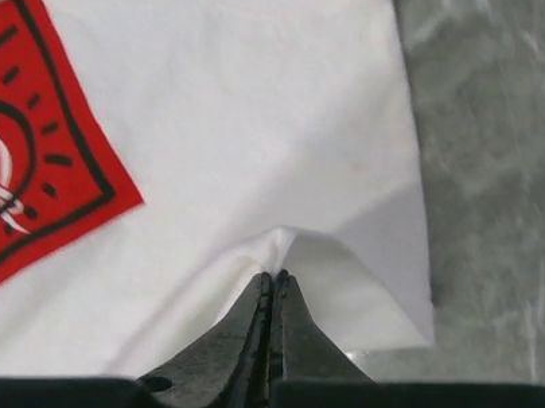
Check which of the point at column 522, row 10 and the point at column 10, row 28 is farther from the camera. the point at column 10, row 28
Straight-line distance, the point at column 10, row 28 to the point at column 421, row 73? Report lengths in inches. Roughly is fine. 9 inches
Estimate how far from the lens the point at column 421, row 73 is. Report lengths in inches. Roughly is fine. 10 inches
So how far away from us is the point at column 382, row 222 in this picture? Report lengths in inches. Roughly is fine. 11 inches
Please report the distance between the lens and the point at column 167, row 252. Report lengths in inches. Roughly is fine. 12 inches
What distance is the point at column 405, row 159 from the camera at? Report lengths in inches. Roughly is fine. 10 inches
